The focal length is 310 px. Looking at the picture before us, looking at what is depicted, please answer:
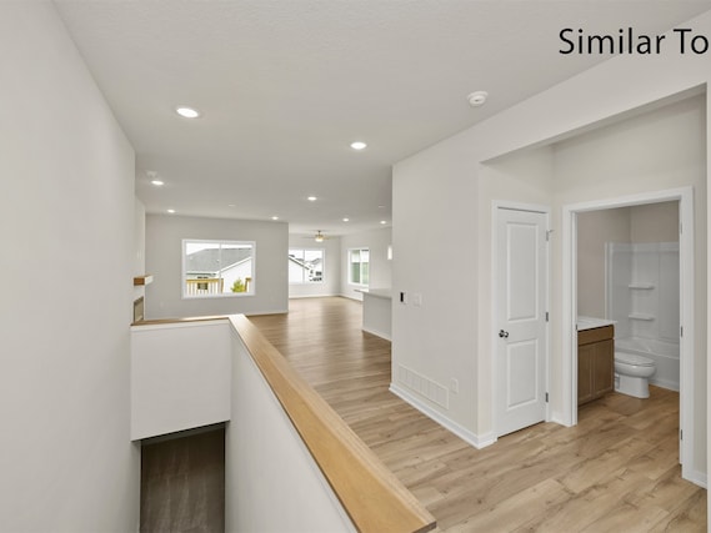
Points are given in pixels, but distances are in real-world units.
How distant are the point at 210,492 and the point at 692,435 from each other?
5.07 m

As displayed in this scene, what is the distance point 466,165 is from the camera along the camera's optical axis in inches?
107

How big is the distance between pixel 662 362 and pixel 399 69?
15.8ft

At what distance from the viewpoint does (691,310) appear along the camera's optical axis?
87.1 inches

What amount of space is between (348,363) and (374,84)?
12.8 ft

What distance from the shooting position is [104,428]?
7.59 feet

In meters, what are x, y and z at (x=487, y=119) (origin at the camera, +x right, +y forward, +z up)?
(1.07, 2.50, 1.19)

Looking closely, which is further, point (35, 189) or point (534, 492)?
point (534, 492)

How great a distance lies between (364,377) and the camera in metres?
4.24

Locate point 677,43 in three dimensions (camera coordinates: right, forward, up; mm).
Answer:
(1597, 1524, 1107)

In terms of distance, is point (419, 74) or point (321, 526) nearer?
point (321, 526)

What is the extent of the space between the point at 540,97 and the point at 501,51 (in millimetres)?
626

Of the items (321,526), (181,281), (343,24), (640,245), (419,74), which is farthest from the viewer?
(181,281)

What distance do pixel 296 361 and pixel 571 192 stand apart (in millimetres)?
4216

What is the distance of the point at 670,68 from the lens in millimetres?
1547

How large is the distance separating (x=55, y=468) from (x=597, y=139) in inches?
170

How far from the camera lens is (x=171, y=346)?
3.36 meters

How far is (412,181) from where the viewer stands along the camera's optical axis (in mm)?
3435

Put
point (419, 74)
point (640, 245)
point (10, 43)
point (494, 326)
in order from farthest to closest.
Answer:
point (640, 245) → point (494, 326) → point (419, 74) → point (10, 43)

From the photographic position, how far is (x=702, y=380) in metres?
2.14

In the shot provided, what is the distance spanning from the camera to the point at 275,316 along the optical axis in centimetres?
869

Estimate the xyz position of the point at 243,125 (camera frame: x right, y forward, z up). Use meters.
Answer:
(-0.95, 2.64, 1.19)

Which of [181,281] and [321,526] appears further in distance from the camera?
[181,281]
